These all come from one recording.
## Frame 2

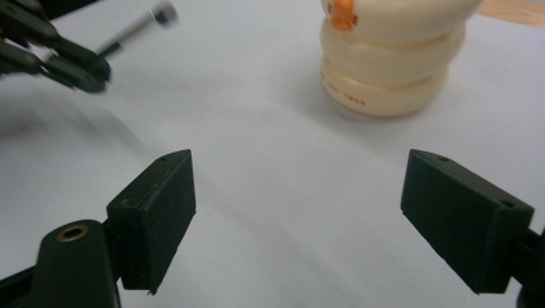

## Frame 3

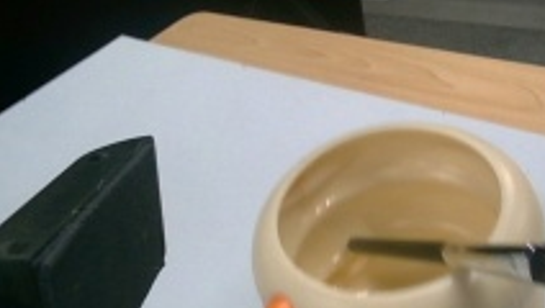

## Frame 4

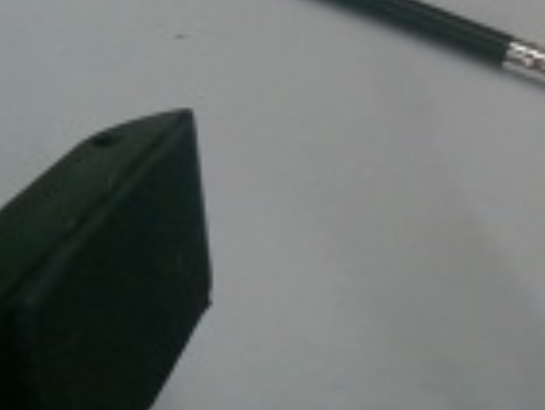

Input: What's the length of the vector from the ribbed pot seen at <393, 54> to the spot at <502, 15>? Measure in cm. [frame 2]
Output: 26.3
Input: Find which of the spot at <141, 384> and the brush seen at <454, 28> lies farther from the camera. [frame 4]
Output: brush seen at <454, 28>
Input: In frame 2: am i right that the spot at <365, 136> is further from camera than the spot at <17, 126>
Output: no
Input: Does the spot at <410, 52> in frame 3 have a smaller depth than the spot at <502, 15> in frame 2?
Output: no
